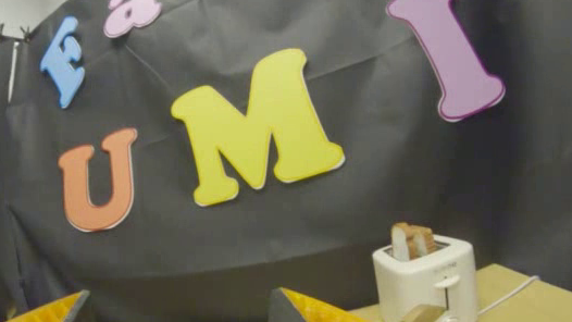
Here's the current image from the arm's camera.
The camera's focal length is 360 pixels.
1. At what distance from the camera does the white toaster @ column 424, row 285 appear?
450 millimetres.
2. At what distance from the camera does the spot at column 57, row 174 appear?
1034 millimetres.
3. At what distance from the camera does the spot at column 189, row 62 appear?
895 millimetres.
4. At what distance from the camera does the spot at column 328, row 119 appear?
746 millimetres.
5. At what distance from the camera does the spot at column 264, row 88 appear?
804 millimetres.
